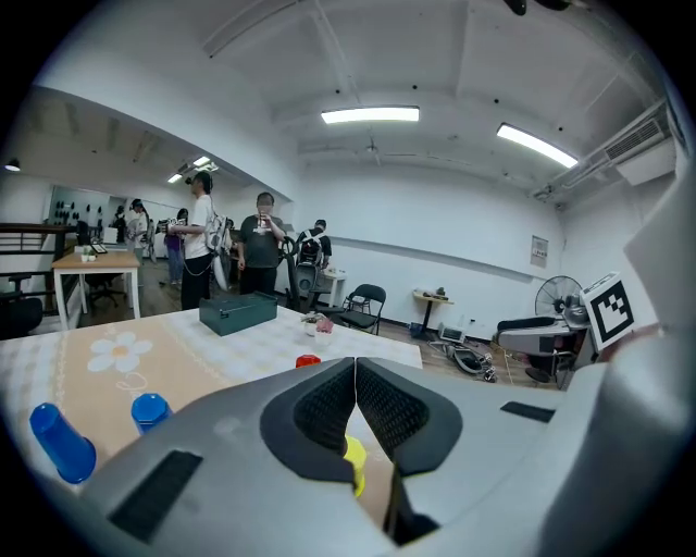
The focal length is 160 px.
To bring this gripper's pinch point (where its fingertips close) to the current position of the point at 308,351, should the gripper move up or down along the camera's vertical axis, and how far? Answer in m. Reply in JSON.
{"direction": "down", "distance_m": 0.142}

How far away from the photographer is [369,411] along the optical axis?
8.2cm

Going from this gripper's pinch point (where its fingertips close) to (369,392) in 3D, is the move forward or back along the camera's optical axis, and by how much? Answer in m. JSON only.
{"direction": "back", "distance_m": 0.025}

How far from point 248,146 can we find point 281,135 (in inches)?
31.20

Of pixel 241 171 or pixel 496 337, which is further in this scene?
pixel 496 337

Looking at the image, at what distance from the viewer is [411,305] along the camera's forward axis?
2.701 m

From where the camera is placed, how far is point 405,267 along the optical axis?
2.716 m

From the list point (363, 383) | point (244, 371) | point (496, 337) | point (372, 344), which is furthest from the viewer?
point (496, 337)

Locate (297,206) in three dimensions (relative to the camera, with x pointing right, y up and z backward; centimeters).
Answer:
(-115.3, 150.1, -317.7)

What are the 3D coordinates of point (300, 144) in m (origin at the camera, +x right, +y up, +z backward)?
(-1.032, 2.673, -2.652)

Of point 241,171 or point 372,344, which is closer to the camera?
point 372,344

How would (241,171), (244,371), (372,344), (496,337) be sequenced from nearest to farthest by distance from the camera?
(244,371), (372,344), (241,171), (496,337)

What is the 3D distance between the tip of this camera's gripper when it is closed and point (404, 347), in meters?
0.471

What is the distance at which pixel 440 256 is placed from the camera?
2.552 m

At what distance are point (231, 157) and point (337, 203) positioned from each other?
1939mm

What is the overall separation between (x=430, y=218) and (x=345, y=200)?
1565 millimetres

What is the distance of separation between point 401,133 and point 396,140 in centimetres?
20.5

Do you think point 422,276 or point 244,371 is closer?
point 244,371

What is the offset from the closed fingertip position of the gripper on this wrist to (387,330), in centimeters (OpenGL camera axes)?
(55.8, -79.3, -239.5)

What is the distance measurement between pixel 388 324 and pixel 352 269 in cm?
118.1

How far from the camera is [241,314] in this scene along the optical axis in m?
0.417

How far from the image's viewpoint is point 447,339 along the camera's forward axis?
7.698 feet

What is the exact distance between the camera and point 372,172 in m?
2.752

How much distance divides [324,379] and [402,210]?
2.982 metres

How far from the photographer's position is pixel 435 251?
2.541m

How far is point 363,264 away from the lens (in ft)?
9.538

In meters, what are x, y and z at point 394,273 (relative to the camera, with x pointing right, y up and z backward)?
(0.727, 0.065, -2.770)
